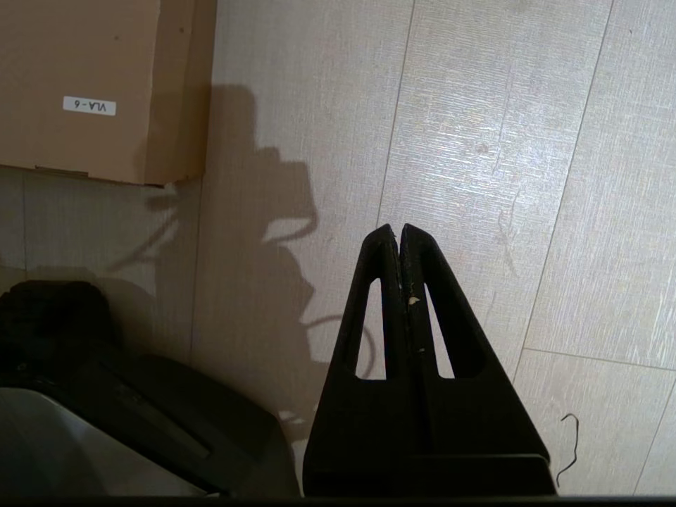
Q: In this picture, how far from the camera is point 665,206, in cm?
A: 47.7 centimetres
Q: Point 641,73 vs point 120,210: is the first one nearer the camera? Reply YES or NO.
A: YES
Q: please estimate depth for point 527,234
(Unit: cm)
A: 49.7 centimetres
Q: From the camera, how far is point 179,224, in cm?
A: 52.4 centimetres
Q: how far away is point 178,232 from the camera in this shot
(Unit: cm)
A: 52.7 centimetres
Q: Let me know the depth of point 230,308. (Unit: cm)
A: 54.7 centimetres
